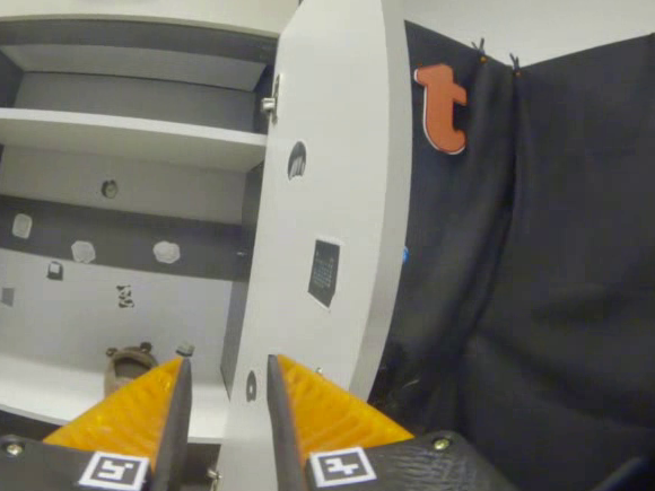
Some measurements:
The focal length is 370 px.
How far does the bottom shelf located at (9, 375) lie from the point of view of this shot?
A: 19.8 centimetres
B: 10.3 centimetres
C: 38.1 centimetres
C
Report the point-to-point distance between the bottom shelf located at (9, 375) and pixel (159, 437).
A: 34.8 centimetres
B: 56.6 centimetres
B
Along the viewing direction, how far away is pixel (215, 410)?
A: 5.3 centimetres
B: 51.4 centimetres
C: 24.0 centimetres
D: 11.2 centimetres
B
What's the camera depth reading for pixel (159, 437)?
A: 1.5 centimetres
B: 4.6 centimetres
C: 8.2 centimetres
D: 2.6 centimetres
C
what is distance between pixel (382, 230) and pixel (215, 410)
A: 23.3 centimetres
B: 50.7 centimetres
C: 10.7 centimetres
B
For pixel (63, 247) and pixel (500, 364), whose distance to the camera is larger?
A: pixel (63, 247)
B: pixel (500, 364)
B
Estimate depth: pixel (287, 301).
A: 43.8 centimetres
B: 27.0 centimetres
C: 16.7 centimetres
B
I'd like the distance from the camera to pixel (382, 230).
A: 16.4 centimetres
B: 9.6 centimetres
A
